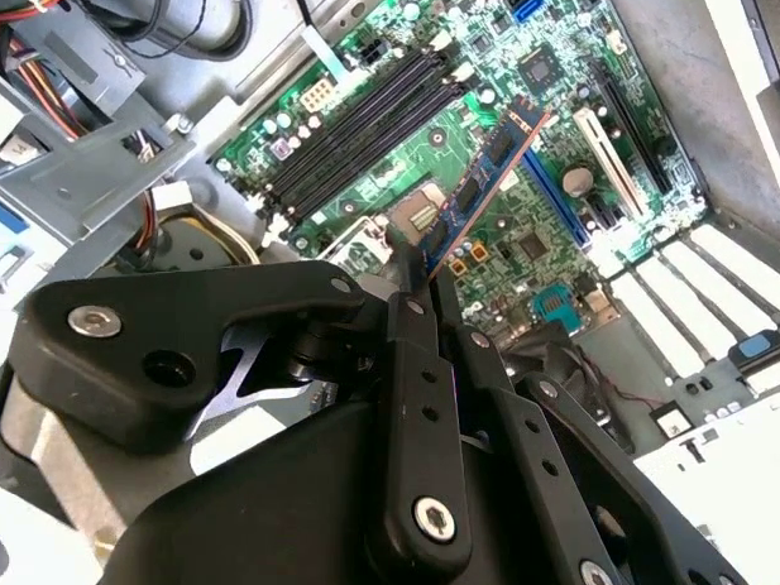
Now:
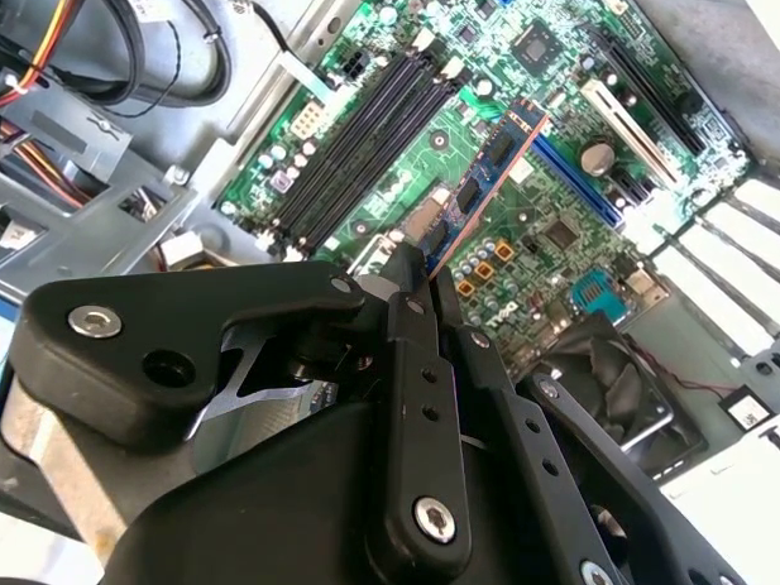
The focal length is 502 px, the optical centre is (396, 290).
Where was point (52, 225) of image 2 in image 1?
[56, 147]
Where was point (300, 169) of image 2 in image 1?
[302, 140]
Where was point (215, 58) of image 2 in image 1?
[237, 18]
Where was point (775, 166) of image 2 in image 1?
[728, 216]
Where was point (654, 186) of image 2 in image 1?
[622, 215]
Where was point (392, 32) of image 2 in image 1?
[412, 27]
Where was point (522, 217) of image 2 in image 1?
[501, 224]
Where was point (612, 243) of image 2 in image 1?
[577, 261]
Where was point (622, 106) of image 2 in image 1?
[607, 137]
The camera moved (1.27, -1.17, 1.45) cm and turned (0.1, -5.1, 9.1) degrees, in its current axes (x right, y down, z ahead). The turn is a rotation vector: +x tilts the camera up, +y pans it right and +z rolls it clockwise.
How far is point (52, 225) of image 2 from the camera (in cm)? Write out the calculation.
Same point in image 1: (56, 147)
Lens distortion: small
Without the rotation = (56, 147) rotated by (-0.1, 5.1, -9.1) degrees = (101, 205)
Shift in x = 101 - 52 = 49 px
Pixels from centre = 101 - 396 = -295 px
Depth = (focal length * move right - pixels from centre * move ahead) / shift = (502 * 1.27 - (-295) * 1.45) / 49 = (637.54 - (-427.75)) / 49 = 1065.29 / 49 = 21.7 cm
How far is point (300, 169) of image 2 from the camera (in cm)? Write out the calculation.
Same point in image 1: (302, 140)
Lens distortion: small
Without the rotation = (302, 140) rotated by (-0.1, 5.1, -9.1) degrees = (325, 156)
Shift in x = 325 - 300 = 25 px
Pixels from centre = 325 - 396 = -71 px
Depth = (focal length * move right - pixels from centre * move ahead) / shift = (502 * 1.27 - (-71) * 1.45) / 25 = (637.54 - (-102.95)) / 25 = 740.49 / 25 = 29.6 cm
